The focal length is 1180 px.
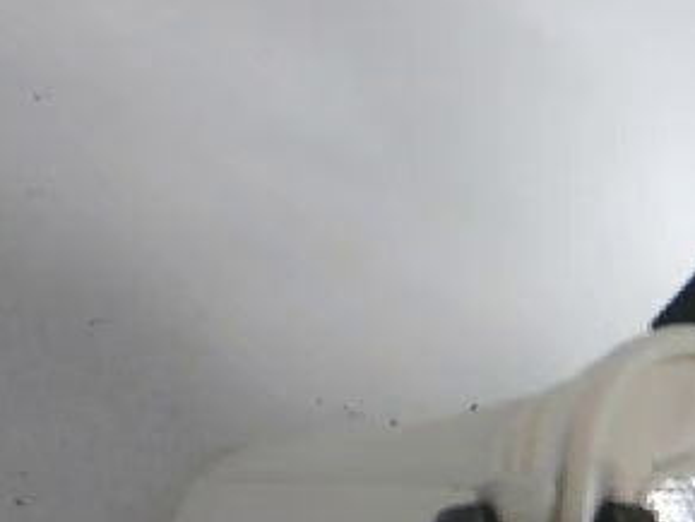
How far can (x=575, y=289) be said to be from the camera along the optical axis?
0.283m

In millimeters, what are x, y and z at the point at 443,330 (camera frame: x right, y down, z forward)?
(22, 16, 270)

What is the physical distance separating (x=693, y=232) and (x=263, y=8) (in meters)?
0.121

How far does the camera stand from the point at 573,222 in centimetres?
28.7

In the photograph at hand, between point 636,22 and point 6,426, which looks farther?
point 636,22

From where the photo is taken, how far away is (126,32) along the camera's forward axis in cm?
26.1

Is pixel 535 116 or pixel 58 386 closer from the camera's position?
pixel 58 386

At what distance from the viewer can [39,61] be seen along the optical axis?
0.833ft

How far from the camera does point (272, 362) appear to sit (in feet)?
0.842

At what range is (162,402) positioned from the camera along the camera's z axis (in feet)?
0.813

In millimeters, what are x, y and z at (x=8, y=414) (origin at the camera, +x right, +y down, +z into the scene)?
(-64, 29, 238)

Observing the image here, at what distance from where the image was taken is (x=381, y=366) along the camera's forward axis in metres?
0.264

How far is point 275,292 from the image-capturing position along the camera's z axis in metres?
0.260

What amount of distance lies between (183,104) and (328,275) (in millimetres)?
48

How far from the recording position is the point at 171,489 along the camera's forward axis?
245 mm

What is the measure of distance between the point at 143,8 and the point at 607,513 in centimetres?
18.4

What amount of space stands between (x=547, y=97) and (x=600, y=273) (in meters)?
0.046

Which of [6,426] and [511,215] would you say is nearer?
[6,426]

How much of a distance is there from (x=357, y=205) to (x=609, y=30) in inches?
3.43

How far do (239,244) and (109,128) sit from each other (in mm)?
35

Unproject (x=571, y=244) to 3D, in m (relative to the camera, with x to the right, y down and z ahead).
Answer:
(0.055, -0.004, 0.286)
